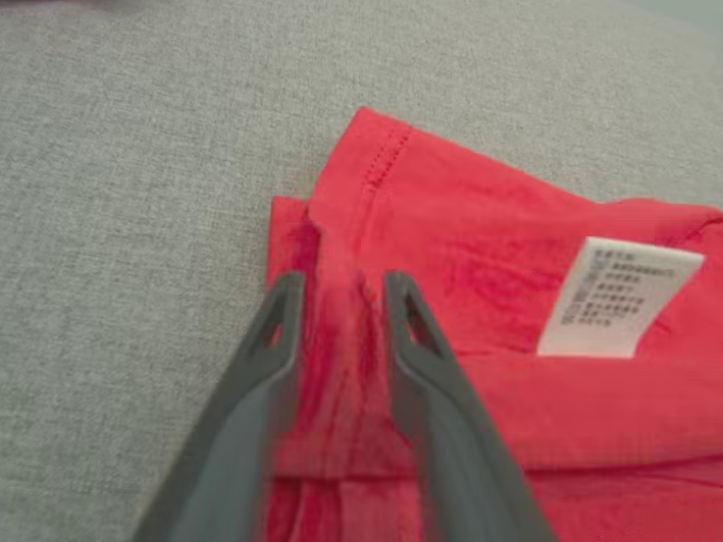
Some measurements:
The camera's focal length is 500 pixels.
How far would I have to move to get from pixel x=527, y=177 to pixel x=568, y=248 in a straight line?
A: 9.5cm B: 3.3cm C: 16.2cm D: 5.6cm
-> B
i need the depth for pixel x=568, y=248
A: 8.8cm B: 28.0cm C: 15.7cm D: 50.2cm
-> C
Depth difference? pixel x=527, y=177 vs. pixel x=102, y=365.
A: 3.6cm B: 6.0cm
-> B
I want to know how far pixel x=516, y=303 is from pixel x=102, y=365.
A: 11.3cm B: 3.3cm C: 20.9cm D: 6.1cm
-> A
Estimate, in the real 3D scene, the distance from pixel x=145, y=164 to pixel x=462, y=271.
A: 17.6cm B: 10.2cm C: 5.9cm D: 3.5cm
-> B
